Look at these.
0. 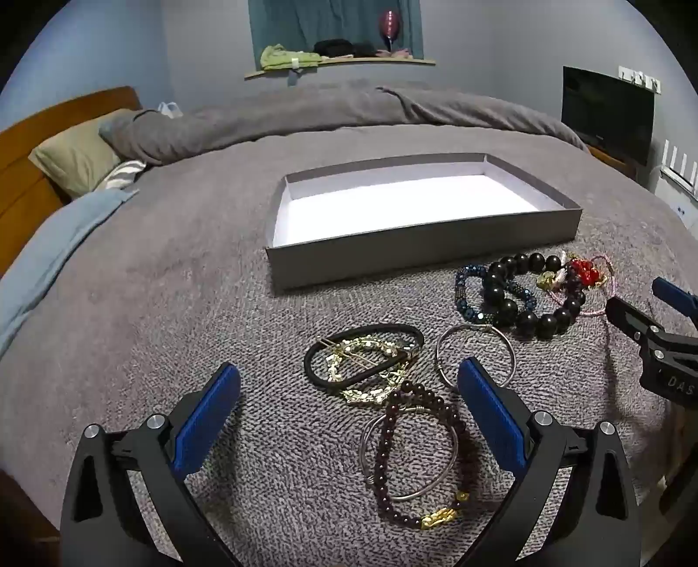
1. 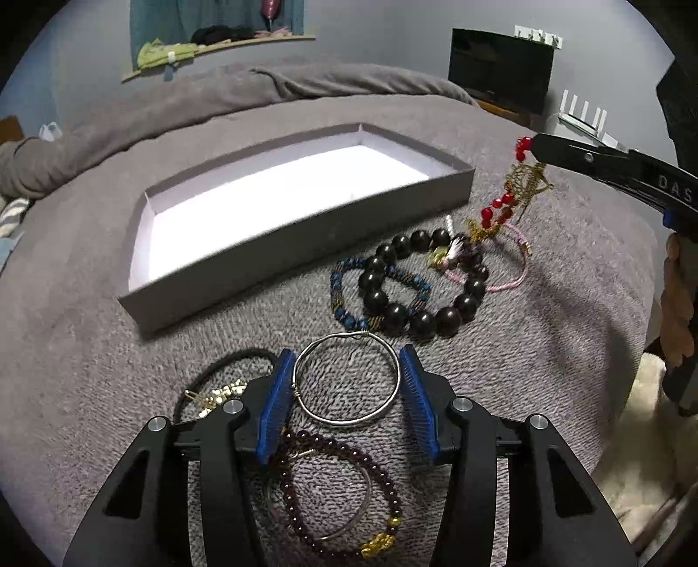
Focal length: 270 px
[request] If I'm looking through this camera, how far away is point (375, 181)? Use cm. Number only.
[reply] 25.9
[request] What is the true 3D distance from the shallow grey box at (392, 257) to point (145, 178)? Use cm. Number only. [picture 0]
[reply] 91.6
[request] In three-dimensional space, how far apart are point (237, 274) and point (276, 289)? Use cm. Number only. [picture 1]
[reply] 2.6
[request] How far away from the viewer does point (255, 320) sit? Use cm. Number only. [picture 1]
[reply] 14.4
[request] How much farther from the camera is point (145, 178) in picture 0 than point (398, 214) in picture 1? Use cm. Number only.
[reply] 45.7
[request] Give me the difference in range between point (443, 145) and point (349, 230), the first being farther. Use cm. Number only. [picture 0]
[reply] 23.4
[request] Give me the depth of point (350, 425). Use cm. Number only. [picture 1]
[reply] 10.7
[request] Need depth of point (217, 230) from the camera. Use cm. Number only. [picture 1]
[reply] 21.3
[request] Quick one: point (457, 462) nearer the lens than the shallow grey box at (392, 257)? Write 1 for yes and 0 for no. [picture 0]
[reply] 1
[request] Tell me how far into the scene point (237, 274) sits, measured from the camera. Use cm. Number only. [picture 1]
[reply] 14.6
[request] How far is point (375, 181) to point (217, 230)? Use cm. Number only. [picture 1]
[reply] 16.0
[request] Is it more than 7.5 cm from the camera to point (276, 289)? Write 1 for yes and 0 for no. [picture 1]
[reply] 1
